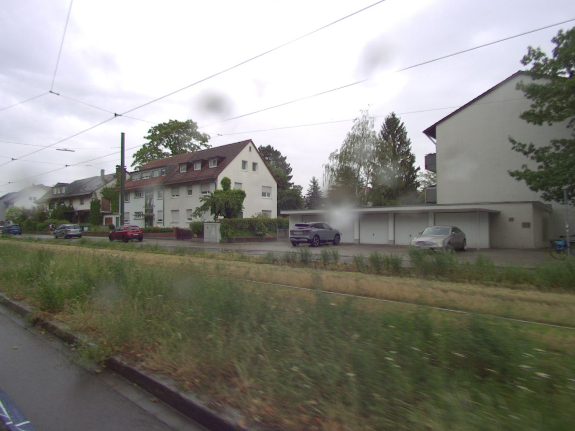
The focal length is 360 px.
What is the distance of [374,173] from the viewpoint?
43.8m

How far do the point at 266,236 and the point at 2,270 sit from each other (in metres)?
23.2

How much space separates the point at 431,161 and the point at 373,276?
22.9 metres

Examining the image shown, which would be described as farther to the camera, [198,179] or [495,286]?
[198,179]

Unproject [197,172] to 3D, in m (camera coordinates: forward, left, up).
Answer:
(41.31, 10.52, 4.89)

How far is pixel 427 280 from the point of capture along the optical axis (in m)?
9.58

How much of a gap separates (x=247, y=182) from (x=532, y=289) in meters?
34.2

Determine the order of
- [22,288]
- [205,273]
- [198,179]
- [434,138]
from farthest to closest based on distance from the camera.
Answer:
[198,179] → [434,138] → [205,273] → [22,288]

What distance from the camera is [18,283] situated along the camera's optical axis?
7.14 m

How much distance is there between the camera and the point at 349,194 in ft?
151

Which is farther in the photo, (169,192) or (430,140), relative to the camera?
(169,192)

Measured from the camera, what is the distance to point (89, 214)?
2219 inches

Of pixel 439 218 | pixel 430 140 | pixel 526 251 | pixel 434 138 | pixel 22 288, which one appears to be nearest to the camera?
pixel 22 288

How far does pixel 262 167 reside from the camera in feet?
140

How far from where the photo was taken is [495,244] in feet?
68.9

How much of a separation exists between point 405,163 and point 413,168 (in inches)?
73.1

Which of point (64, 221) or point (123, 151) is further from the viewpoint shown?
point (64, 221)

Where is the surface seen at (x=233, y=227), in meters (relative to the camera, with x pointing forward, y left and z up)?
(29.27, 4.49, -0.97)

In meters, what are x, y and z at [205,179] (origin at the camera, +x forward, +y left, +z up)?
(38.31, 8.90, 3.83)

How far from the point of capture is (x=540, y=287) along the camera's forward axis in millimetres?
8407

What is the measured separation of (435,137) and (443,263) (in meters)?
21.5

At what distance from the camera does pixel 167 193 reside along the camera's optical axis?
141 feet

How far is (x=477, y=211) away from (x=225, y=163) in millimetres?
25668
